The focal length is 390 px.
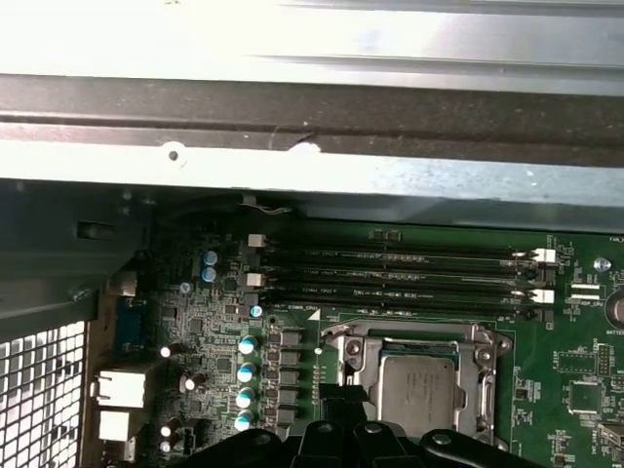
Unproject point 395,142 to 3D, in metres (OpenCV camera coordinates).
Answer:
(0.014, -0.017, 0.066)

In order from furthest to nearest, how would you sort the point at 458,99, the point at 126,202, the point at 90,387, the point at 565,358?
1. the point at 565,358
2. the point at 90,387
3. the point at 126,202
4. the point at 458,99

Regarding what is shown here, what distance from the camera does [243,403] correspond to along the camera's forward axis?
0.673ft

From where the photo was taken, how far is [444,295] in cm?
20.9

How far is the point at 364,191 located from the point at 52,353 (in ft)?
0.52

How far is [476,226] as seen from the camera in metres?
0.21

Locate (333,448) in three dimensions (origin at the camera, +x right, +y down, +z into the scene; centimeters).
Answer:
(0.6, 5.3, 9.7)

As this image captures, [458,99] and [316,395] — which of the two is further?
[316,395]

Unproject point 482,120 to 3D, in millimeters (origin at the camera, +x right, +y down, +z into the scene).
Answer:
(29, -20, 64)

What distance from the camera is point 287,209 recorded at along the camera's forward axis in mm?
198

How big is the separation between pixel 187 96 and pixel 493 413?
21.6 centimetres

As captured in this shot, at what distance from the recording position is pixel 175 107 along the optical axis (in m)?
0.07

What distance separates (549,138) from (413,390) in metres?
0.17

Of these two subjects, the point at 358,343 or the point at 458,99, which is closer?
the point at 458,99

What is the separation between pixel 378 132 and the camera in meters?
0.07

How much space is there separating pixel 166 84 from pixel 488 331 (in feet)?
0.66

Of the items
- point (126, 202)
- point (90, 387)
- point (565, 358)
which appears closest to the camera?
point (126, 202)

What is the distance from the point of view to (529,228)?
0.21 m

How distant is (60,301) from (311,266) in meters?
0.12

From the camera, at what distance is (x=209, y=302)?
0.22 m

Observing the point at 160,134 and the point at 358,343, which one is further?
the point at 358,343

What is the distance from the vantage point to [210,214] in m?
0.21

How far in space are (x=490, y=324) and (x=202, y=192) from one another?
16.6cm
